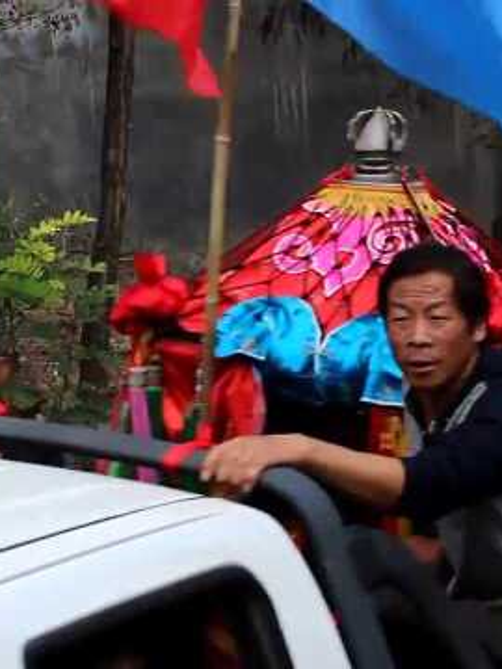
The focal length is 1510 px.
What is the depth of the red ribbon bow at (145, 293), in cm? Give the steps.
Edges: (162, 253), (126, 335)
Real size ≈ 23.6 cm
Size in the image = sqrt((162 - 126)^2 + (335 - 253)^2) = 90 px
Distance from the camera = focal length * real size / size in the image = 1510 * 23.6 / 90 = 396.0 cm
